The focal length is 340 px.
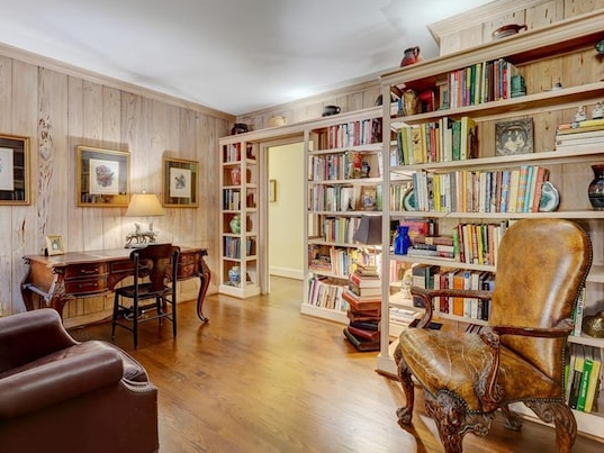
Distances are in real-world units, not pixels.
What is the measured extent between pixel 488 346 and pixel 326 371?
126 centimetres

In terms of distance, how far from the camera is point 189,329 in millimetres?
3245

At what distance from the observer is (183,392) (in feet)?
7.05

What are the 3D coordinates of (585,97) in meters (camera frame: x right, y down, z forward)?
(1.56, -0.71, 1.98)

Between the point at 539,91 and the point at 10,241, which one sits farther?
the point at 10,241

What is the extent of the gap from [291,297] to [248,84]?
2.70 metres

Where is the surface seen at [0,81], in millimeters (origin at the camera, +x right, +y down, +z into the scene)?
(-2532, -1218, 2704)

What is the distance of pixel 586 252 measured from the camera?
1613 millimetres

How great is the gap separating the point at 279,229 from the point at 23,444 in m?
5.25

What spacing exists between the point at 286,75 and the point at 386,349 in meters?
2.72

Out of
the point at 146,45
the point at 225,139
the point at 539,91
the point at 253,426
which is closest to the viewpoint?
the point at 253,426

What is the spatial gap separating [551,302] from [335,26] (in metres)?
2.25

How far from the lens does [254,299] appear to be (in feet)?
14.5

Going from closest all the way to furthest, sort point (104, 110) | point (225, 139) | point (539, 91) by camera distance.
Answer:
1. point (539, 91)
2. point (104, 110)
3. point (225, 139)

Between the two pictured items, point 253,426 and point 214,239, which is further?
point 214,239

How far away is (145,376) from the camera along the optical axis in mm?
1443

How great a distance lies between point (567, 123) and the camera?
2103 mm

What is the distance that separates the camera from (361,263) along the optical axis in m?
3.48

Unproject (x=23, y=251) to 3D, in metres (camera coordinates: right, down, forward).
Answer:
(-2.48, 0.22, 2.88)

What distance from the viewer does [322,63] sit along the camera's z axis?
321cm

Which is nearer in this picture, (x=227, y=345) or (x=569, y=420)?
(x=569, y=420)

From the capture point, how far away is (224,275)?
15.7 ft

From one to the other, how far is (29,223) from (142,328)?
4.59 ft
